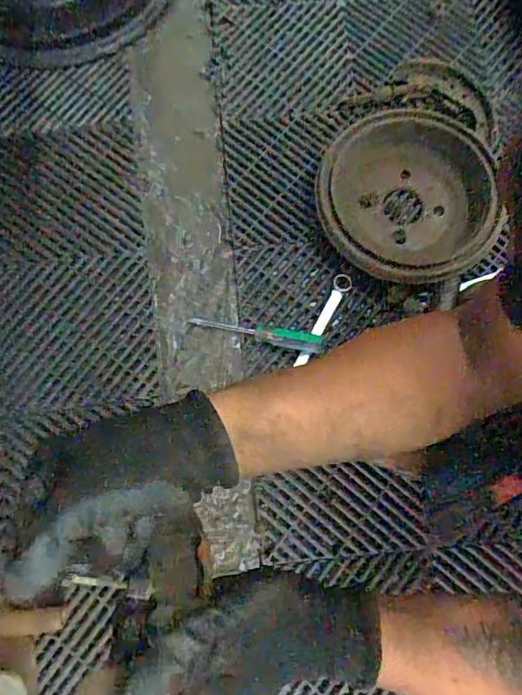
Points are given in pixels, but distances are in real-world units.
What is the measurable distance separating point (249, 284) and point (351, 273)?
137mm

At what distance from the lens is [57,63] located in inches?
28.91

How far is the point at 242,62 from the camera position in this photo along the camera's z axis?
729 millimetres

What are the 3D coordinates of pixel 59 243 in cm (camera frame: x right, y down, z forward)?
(-27.6, -14.3, 68.1)

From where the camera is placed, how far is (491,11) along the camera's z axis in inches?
27.68

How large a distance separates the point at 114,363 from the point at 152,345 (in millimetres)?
53

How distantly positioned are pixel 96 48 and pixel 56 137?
0.15 metres

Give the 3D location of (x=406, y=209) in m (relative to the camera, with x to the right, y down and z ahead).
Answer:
(0.200, -0.190, 0.683)

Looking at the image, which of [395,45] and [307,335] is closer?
[307,335]

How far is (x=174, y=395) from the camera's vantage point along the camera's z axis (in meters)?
0.66

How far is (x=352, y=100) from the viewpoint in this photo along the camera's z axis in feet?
2.35

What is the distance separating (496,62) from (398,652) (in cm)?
75.6

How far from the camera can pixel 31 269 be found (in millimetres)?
672

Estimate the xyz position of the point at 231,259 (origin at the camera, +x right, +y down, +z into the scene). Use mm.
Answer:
(-41, -122, 688)

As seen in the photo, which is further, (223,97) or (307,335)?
(223,97)

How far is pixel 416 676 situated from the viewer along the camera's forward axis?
0.28 m

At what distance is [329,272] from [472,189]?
0.23 m

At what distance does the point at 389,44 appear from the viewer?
727 millimetres

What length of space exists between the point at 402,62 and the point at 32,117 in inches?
21.26

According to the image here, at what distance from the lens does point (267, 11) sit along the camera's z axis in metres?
0.73
